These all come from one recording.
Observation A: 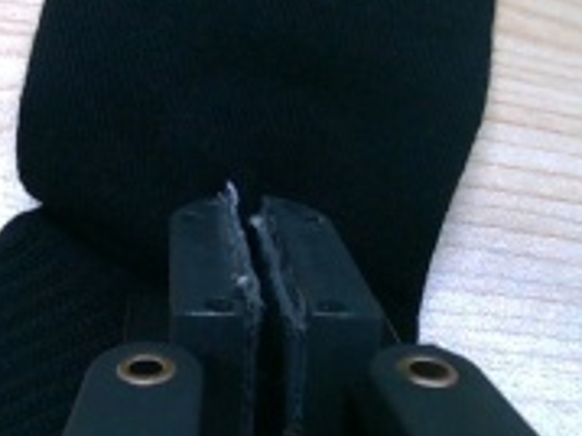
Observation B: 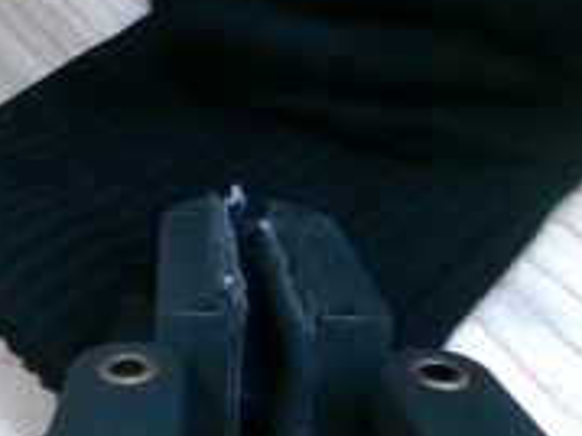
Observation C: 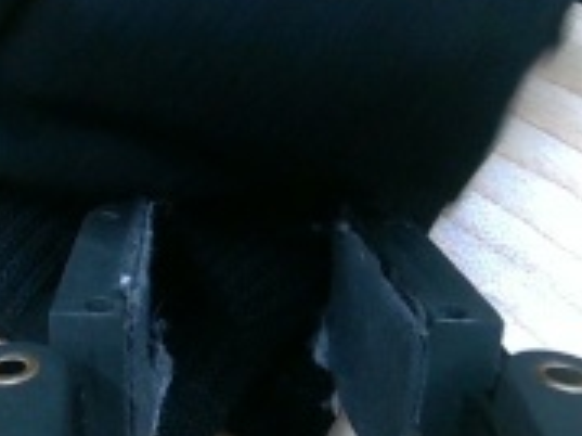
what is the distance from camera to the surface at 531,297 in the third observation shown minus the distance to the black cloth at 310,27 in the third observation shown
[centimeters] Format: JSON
{"value_cm": 4.4}
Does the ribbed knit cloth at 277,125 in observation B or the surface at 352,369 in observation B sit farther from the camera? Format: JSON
{"value": "ribbed knit cloth at 277,125 in observation B"}
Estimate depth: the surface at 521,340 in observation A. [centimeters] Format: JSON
{"value_cm": 11.3}
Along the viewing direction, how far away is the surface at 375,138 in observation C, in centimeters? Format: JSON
{"value_cm": 8.6}
